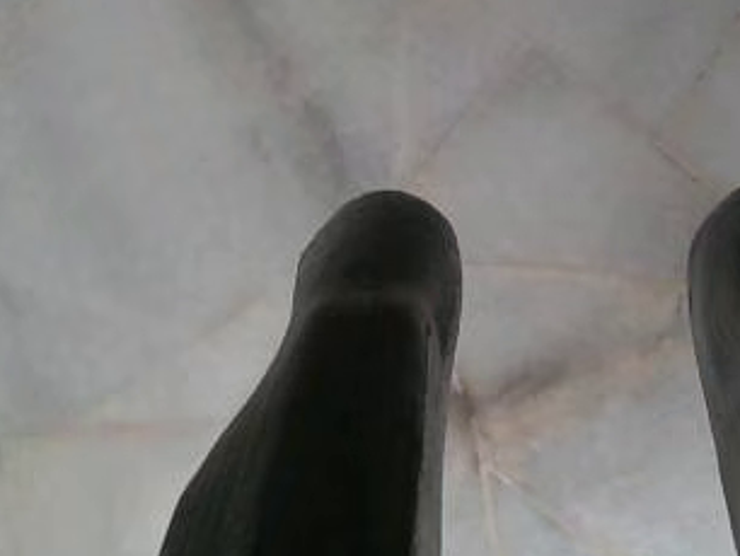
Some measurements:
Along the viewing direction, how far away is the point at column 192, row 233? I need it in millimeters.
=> 690 millimeters.
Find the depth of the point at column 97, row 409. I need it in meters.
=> 0.73 meters.
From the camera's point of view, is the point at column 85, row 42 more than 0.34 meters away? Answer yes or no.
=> Yes.
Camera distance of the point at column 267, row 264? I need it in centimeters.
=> 67 centimeters.
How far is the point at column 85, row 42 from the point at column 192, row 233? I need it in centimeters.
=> 15 centimeters.
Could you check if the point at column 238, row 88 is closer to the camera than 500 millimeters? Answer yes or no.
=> No.
